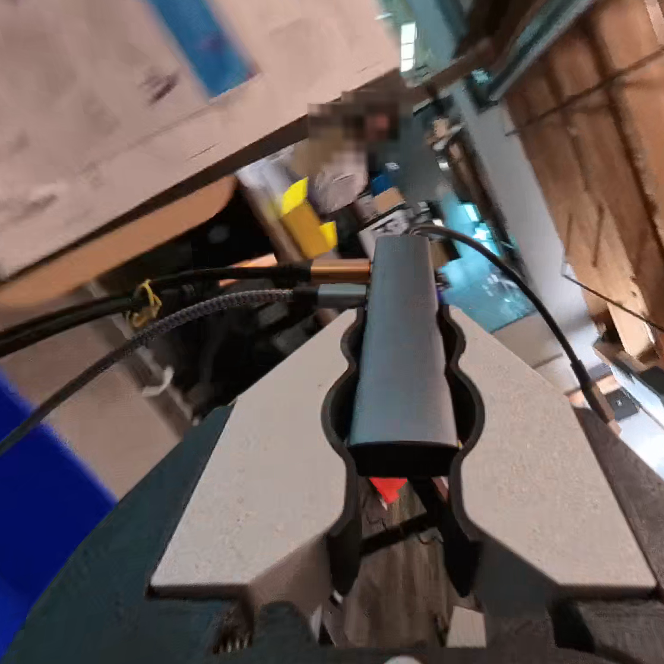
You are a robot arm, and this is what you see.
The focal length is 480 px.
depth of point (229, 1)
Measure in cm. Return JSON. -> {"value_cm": 45.5}
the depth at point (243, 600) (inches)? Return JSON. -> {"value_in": 2.5}
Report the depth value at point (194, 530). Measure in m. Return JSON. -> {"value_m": 0.072}
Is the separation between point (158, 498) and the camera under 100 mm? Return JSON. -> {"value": true}
